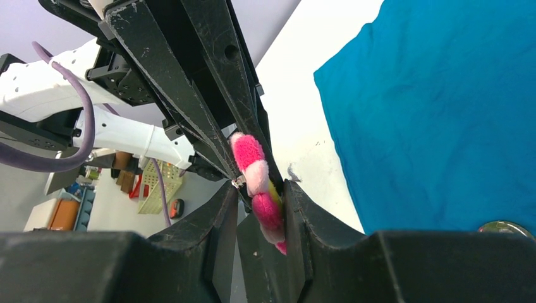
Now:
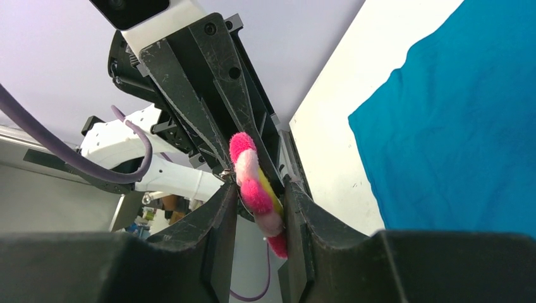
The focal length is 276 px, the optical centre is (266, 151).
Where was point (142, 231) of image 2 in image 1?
[85, 192]
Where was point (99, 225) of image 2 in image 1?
[33, 186]
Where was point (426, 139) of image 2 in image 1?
[394, 98]
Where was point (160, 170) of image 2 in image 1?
[103, 124]
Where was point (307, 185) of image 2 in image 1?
[270, 144]
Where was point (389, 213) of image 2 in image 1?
[351, 171]
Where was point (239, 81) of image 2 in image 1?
moved
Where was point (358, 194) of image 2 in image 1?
[320, 152]
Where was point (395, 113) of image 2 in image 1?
[364, 71]
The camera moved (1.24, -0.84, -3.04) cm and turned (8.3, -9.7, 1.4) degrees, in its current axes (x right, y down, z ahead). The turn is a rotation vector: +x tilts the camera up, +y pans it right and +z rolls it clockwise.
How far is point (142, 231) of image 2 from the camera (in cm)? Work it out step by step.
In image 1: (85, 192)
Lens distortion: small
Corrected for the turn = (85, 192) rotated by (-8.3, 9.7, -1.4) degrees = (143, 232)
Disparity in x = 143 - 142 = 1 px, too small to triangulate
Depth by eye ≈ 283.3 cm
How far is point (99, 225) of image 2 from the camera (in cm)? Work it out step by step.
In image 1: (33, 186)
Lens distortion: small
Corrected for the turn = (33, 186) rotated by (-8.3, 9.7, -1.4) degrees = (100, 226)
Disparity in x = 100 - 99 = 1 px, too small to triangulate
Depth by eye ≈ 291.6 cm
